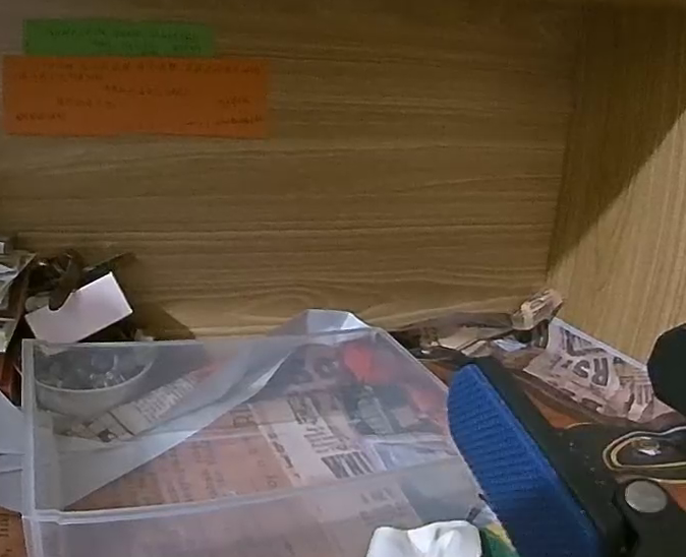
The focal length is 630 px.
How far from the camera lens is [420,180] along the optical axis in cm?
55.9

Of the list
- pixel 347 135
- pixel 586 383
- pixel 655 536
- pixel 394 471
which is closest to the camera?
pixel 655 536

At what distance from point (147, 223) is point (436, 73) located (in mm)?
280

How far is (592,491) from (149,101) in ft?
1.44

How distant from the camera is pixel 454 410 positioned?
4.67 inches

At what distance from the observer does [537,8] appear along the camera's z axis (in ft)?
1.76

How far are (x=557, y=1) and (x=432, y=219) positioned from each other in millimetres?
233

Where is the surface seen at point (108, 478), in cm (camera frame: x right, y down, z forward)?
(-14.1, 13.1, 36.2)

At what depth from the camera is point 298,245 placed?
53.7 cm

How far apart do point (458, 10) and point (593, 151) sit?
0.19 meters

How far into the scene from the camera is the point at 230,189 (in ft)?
1.62

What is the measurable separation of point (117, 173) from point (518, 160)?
1.231ft

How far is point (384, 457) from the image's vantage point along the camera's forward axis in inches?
17.23

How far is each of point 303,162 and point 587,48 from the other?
306 millimetres

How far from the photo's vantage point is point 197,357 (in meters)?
0.41

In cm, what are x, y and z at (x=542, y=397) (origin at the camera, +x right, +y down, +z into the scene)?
(17.9, 10.7, 52.5)

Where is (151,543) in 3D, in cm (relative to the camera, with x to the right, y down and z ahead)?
(-8.0, 12.4, 25.9)

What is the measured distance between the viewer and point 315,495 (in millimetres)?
289

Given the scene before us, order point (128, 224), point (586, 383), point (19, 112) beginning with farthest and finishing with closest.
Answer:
point (586, 383) > point (128, 224) > point (19, 112)

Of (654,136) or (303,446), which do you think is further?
(654,136)

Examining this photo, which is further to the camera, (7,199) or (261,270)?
(261,270)

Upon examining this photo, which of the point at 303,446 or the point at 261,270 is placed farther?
the point at 261,270

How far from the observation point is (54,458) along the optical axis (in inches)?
14.09
